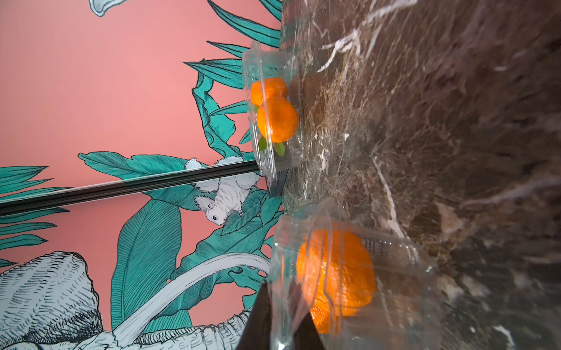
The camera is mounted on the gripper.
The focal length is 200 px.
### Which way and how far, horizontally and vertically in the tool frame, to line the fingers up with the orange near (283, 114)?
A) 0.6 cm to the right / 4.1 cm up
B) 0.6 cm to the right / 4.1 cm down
A

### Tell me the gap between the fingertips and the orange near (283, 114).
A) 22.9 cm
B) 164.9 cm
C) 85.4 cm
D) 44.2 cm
A

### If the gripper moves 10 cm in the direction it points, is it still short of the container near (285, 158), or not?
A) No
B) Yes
B

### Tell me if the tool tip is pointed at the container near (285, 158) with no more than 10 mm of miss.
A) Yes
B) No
B

